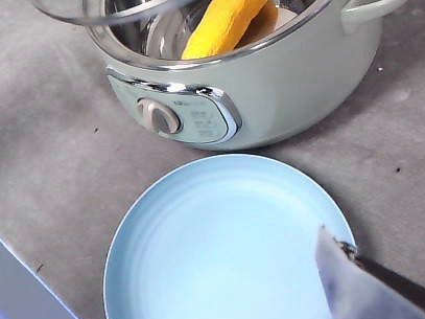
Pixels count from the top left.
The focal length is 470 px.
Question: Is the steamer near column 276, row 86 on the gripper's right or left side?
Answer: right

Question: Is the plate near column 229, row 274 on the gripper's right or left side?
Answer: right

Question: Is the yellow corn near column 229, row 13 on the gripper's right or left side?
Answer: right

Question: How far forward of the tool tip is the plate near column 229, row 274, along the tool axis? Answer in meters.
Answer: 0.204

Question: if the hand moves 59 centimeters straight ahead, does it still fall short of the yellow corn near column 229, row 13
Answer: No.

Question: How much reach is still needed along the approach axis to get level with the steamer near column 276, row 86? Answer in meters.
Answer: 0.230

